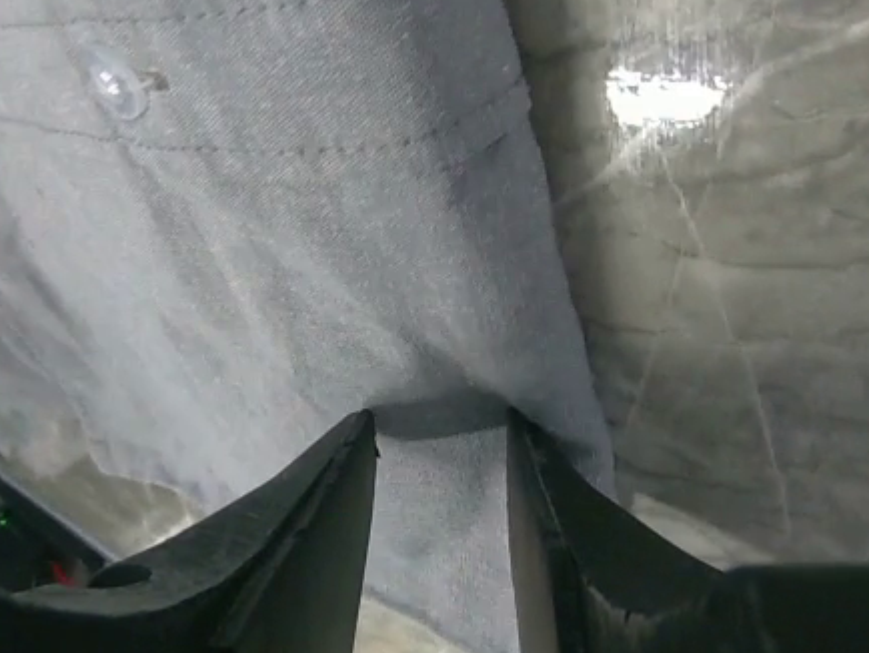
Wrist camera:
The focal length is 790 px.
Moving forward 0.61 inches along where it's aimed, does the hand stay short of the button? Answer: yes
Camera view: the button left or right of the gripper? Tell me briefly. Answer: Left, I think.
